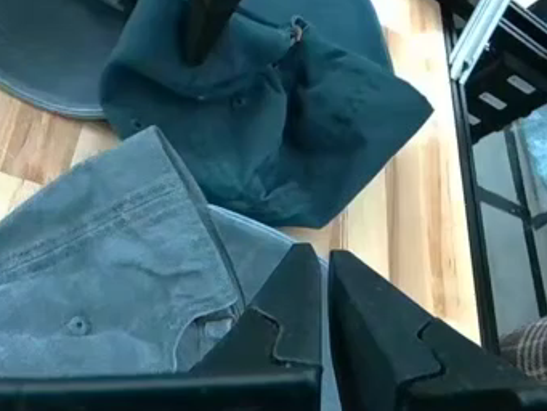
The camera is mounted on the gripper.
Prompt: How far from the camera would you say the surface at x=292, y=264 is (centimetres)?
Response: 9.6 cm

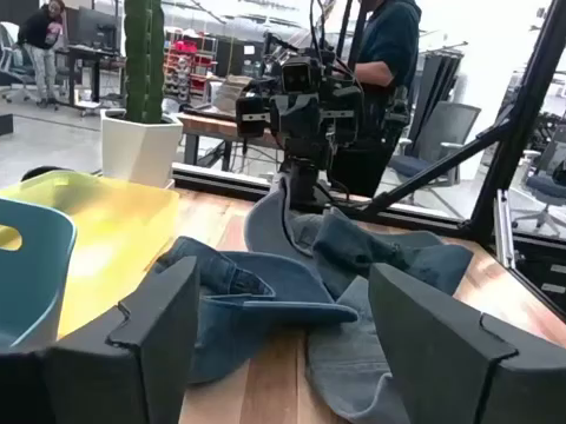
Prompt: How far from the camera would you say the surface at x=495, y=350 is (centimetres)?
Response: 6.4 cm

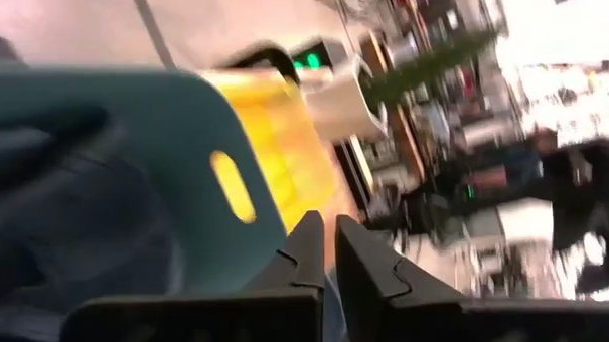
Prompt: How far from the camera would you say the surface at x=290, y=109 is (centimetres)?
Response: 54.7 cm

